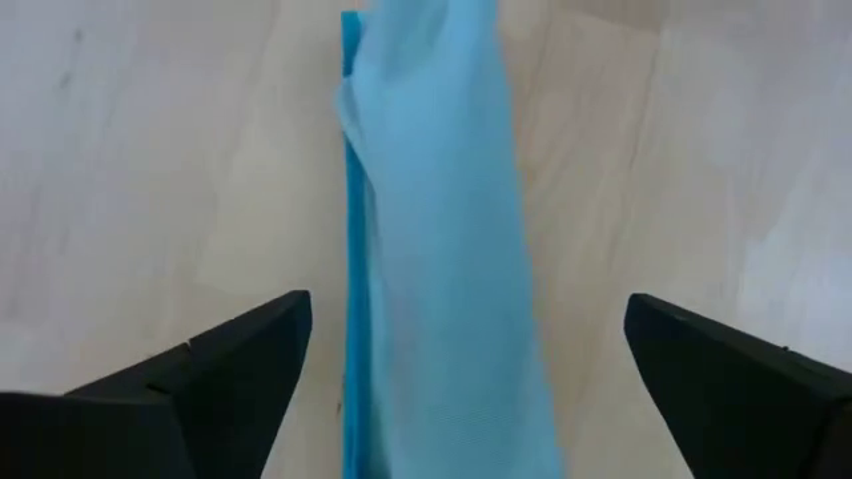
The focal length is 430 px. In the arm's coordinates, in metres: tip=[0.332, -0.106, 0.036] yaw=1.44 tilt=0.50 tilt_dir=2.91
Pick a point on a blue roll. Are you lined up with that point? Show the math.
Blue roll: at (446, 240)
Where the gripper would land: (452, 315)
Gap right in the picture ~ -0.002 m
Gap up in the picture ~ 0.026 m
Picture right, in the arm's axes = (cos(yaw), sin(yaw)) = (cos(1.44), sin(1.44)) = (0.130, 0.991)
Picture up, in the arm's axes = (-sin(yaw), cos(yaw)) = (-0.991, 0.130)
Move = gap right * picture right + gap up * picture up = -0.002 * (0.130, 0.991) + 0.026 * (-0.991, 0.130) = (-0.026, 0.001) m
Target = tip + move = (0.332, -0.106) + (-0.026, 0.001) = (0.306, -0.105) m
Distance to move = sqrt((-0.026)**2 + 0.001**2) = 0.026 m
Lined up (within 0.02 m)? 0.026 >= 0.02, so no
